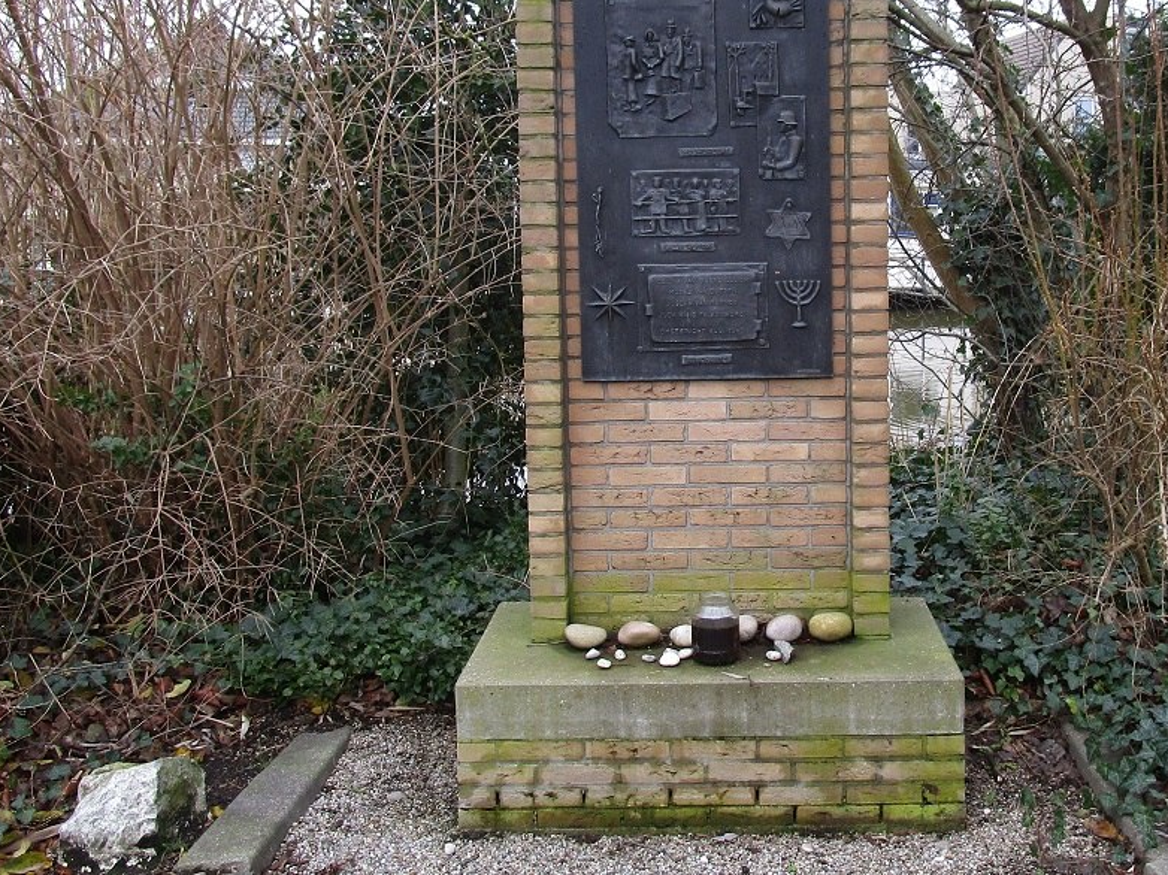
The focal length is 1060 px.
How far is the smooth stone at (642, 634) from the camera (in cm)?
381.3
